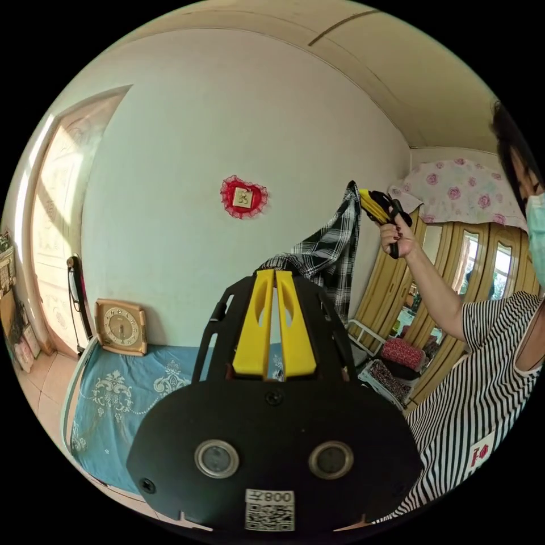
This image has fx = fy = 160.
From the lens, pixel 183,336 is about 1.188 meters away.
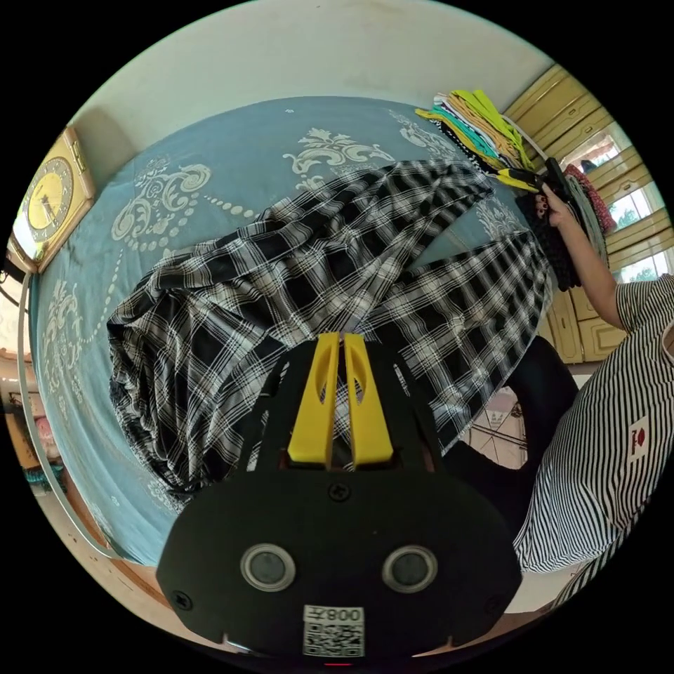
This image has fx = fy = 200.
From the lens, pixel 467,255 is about 0.401 meters away.
